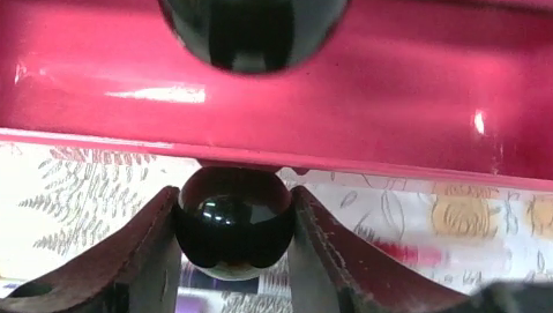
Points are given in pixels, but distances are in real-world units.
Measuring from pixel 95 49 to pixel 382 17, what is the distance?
88mm

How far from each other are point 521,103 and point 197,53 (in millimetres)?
107

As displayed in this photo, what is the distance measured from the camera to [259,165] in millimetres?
124

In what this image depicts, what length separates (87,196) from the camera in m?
0.217

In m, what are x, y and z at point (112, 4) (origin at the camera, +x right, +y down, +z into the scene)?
(-0.051, -0.047, 0.149)

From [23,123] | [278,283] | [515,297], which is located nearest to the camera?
[515,297]

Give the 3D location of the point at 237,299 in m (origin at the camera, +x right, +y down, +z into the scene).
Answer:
(-0.018, 0.062, 0.219)

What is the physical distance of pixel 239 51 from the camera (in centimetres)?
7.3

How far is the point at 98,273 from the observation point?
81 mm

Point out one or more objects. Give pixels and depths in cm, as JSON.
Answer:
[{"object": "open drawer tray", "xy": [89, 84], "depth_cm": 14.7}]

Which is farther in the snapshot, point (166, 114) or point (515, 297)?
point (166, 114)

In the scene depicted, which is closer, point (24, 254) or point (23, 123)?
point (23, 123)

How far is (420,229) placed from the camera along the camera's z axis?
0.749 feet

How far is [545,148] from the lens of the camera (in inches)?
5.35

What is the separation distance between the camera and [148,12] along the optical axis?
149mm

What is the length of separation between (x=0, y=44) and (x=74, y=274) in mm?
98

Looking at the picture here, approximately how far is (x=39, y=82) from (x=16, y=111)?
1.1 cm

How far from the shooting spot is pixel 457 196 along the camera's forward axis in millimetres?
231
